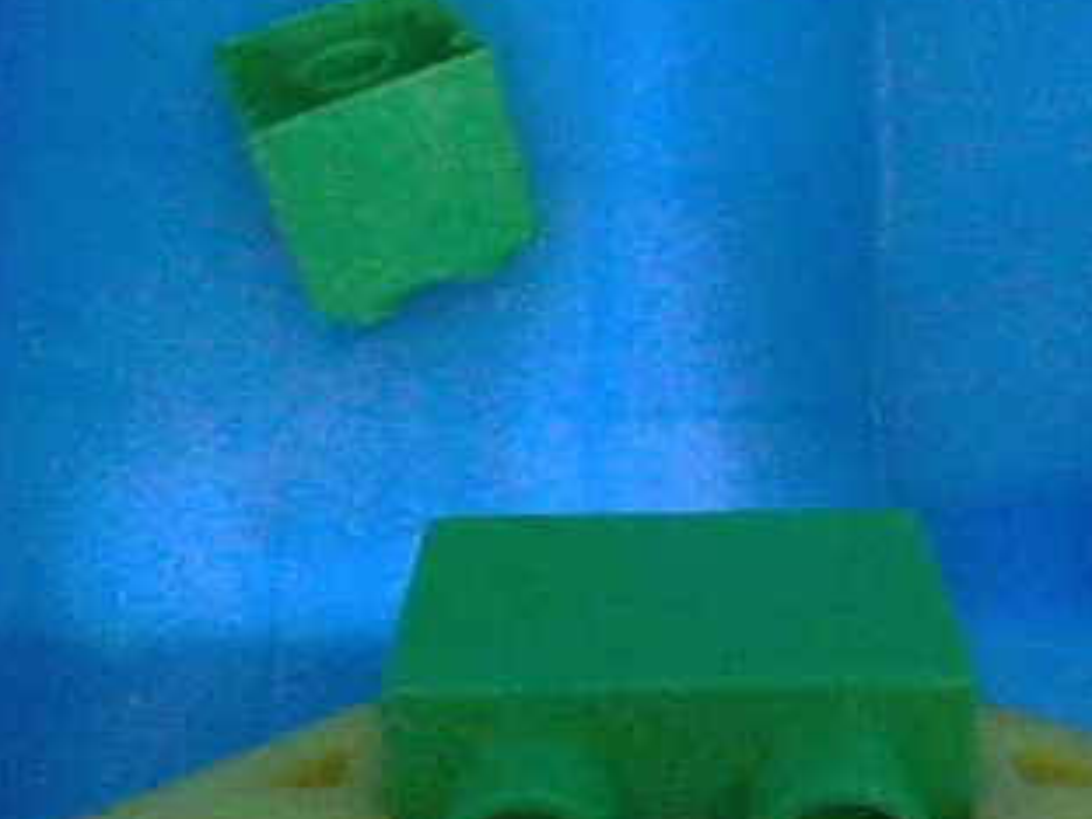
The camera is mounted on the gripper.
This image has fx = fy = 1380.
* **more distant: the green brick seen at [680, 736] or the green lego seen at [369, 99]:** The green lego
